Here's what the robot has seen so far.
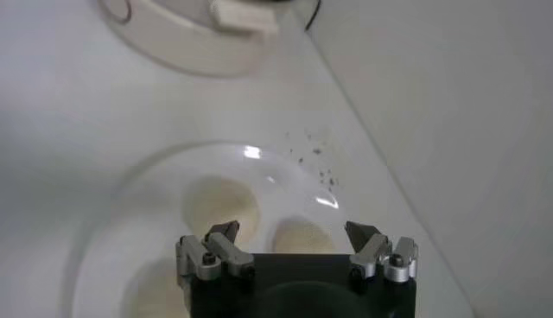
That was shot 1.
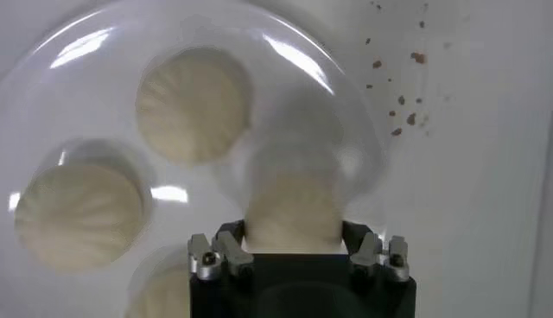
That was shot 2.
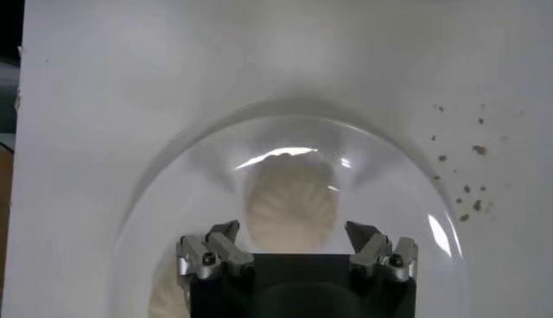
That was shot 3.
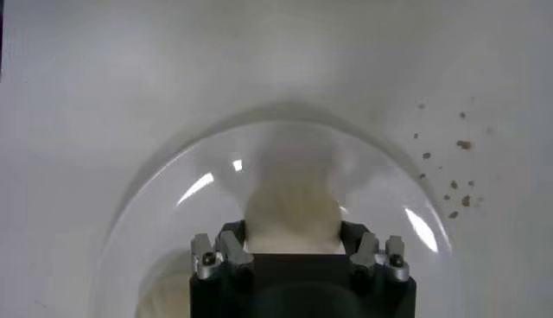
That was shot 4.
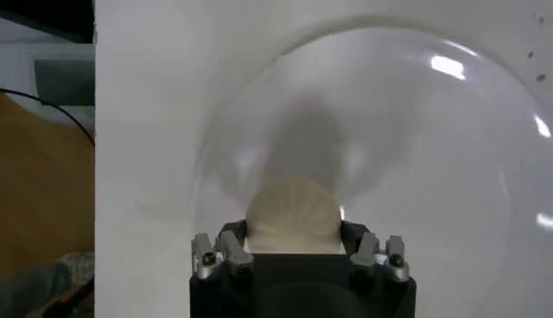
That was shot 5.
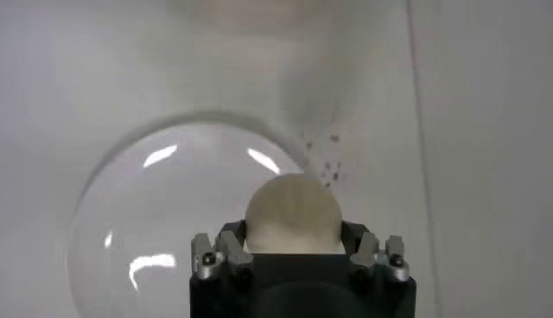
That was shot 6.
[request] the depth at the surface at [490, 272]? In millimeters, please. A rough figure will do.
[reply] 442
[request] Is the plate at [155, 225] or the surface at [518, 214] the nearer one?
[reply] plate at [155, 225]
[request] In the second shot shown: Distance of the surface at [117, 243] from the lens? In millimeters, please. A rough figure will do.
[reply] 230
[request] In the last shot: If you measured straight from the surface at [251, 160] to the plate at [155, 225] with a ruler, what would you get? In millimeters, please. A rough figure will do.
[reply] 149
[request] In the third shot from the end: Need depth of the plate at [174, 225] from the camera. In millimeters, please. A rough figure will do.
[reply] 266
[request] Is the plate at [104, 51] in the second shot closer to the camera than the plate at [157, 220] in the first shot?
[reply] Yes.
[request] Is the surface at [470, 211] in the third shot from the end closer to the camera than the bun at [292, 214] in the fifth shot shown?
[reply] No.
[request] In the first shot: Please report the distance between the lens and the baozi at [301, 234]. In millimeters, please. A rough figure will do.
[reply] 351
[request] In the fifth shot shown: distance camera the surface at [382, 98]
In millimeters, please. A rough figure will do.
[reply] 245
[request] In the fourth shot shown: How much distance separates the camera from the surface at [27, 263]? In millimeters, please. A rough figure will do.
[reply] 261
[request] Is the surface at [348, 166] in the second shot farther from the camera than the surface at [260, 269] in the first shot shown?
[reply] Yes.
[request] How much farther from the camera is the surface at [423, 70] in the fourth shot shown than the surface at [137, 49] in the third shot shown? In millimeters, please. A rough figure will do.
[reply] 47
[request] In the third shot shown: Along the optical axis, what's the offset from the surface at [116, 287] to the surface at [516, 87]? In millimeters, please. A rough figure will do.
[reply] 40
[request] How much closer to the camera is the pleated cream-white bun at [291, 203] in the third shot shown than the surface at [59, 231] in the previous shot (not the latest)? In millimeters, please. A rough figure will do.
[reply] 741
